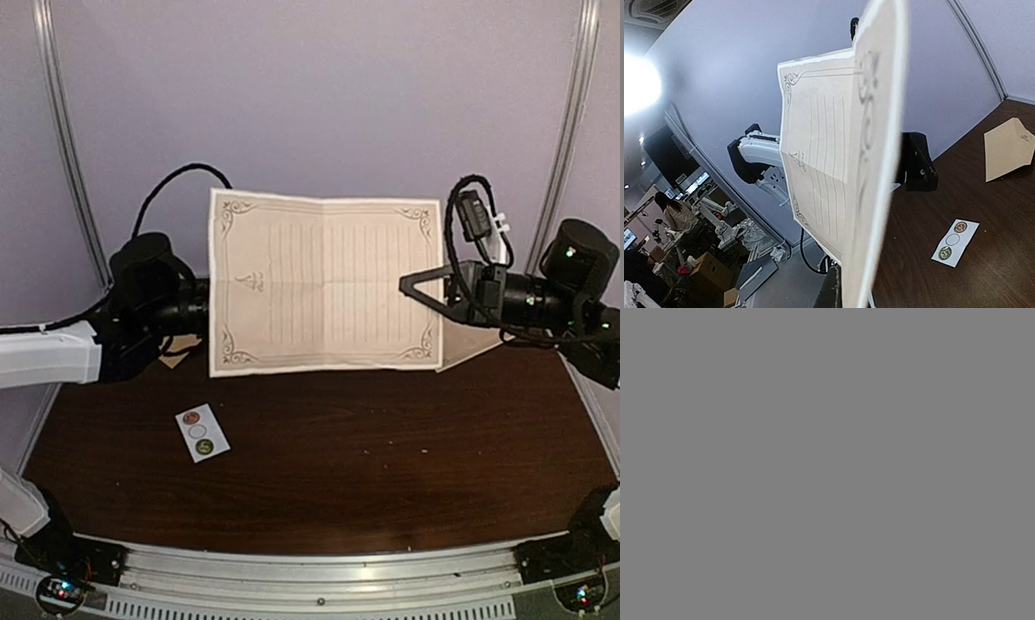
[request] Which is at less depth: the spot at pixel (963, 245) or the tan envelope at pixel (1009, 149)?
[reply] the spot at pixel (963, 245)
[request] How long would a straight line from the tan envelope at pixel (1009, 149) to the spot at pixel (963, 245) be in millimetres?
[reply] 291 mm
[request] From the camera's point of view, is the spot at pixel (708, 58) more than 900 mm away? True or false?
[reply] false
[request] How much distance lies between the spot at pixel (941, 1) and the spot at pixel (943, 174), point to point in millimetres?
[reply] 583 mm
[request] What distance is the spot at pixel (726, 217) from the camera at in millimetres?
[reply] 1361 mm
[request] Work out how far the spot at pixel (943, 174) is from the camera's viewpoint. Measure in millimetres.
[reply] 677 mm
